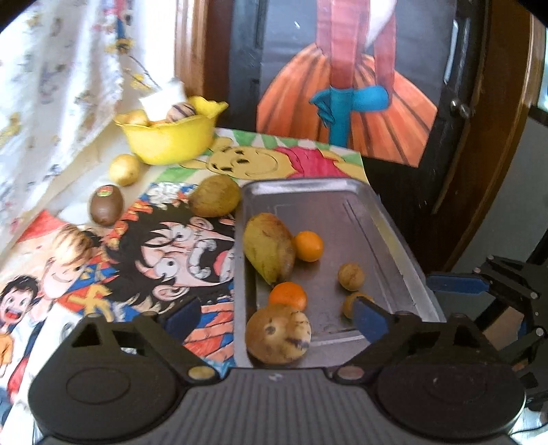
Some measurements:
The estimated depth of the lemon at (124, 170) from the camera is 35.4 cm.
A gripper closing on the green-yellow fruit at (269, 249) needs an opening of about 6.7 cm.
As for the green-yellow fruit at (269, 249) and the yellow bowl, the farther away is the yellow bowl.
